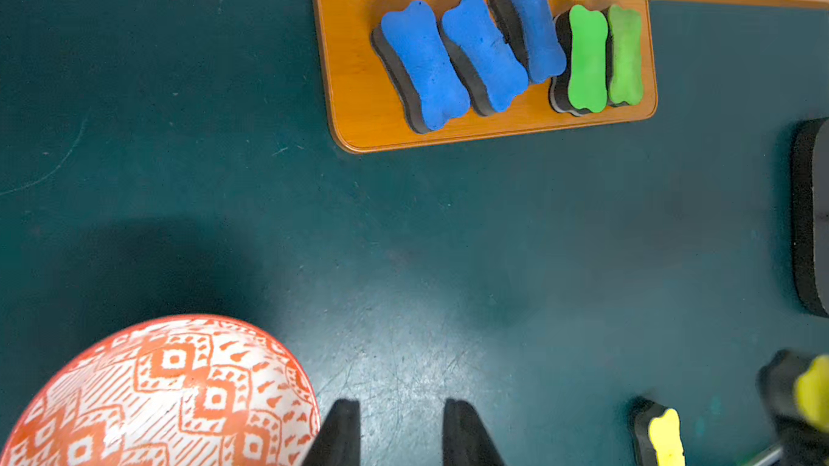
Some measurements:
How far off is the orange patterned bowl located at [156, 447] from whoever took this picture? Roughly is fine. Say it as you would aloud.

twenty centimetres

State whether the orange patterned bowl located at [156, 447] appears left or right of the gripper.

left

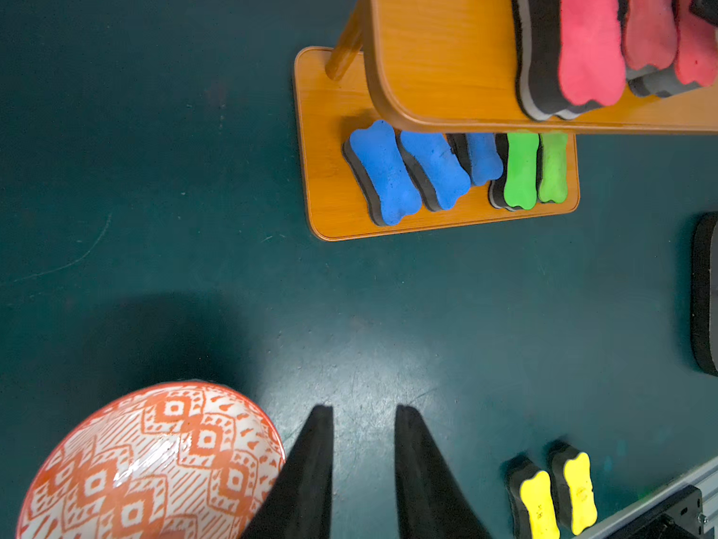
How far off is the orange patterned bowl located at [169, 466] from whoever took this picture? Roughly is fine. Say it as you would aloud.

twenty centimetres

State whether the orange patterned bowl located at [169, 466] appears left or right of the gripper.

left

